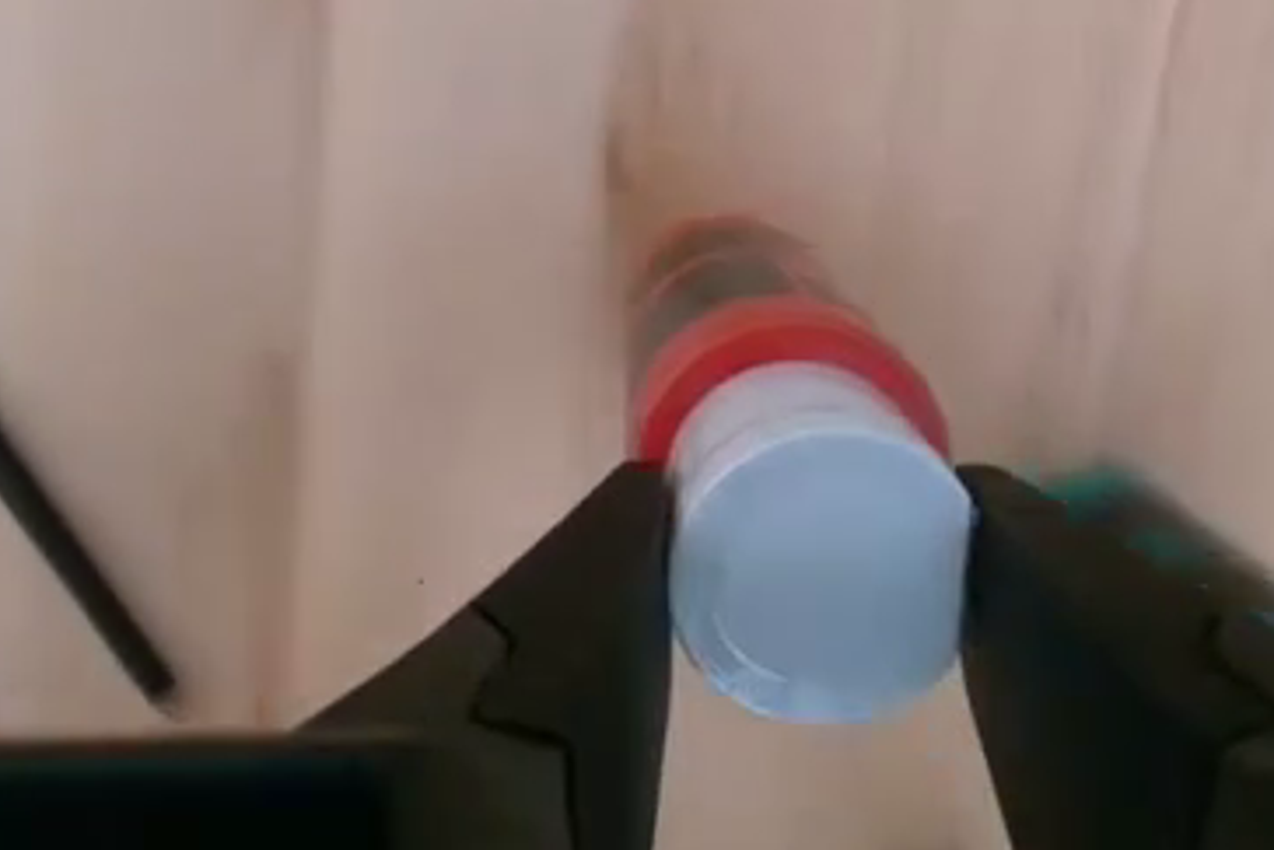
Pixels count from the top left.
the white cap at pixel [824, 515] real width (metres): 0.024
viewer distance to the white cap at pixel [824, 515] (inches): 3.6
